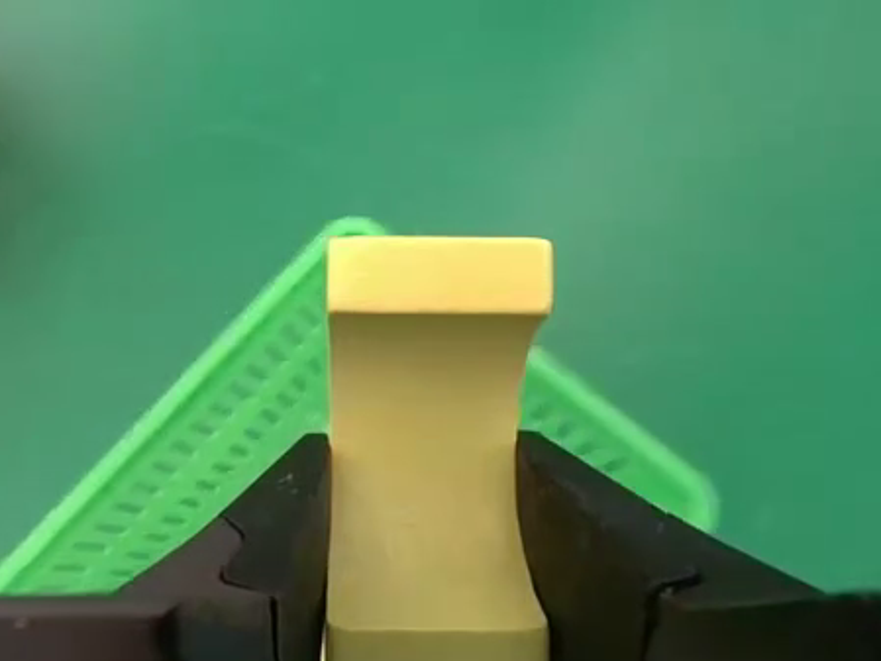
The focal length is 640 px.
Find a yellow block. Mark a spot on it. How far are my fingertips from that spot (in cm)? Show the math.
Where the fingertips would meet: pixel (417, 469), depth: about 11.0 cm
Yellow block: pixel (438, 301), depth: about 8.3 cm
Forward = object depth - fingertip depth = 8.3 - 11.0 = -2.7 cm
Right of the fingertips: about 0.0 cm
Down from the fingertips: about -2.7 cm
Distance = sqrt(forward^2 + right^2 + down^2) = sqrt((-2.7)^2 + 0.0^2 + (-2.7)^2) = 3.8 cm
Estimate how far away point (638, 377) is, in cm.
20.7
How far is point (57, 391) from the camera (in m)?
0.22
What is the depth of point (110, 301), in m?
0.23
